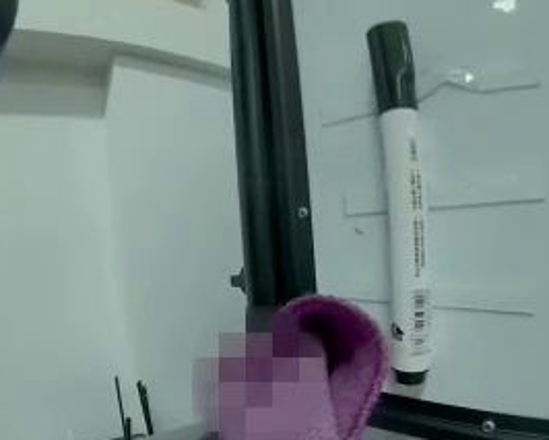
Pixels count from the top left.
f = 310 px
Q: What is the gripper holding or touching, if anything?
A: It appears to be holding a folded piece of pink-purple cloth, though the gripper itself is hard to make out.
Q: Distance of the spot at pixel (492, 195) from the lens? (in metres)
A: The camera sees the spot at pixel (492, 195) at a depth of 0.107 m.
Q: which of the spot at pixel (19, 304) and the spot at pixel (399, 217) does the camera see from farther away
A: Out of the spot at pixel (19, 304) and the spot at pixel (399, 217), the one further from the camera is the spot at pixel (19, 304).
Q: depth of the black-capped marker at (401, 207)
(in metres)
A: From where the picture was taken, the black-capped marker at (401, 207) is about 0.126 m away.
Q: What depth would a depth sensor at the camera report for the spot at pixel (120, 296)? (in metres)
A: In camera coordinates, the spot at pixel (120, 296) has a depth of 0.827 m.
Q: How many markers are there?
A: One marker
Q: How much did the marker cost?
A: I can't tell the marker's price from this photo.
